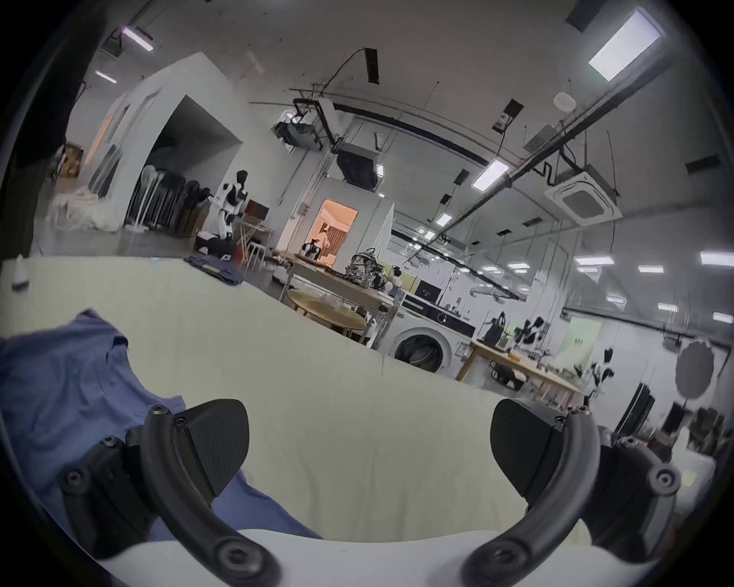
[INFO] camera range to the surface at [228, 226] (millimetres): 3104
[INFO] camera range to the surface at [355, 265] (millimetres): 1707
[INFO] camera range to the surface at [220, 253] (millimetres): 3004
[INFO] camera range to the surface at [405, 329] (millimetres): 1457
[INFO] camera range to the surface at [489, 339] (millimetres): 1946
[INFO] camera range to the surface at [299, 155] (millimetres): 5428
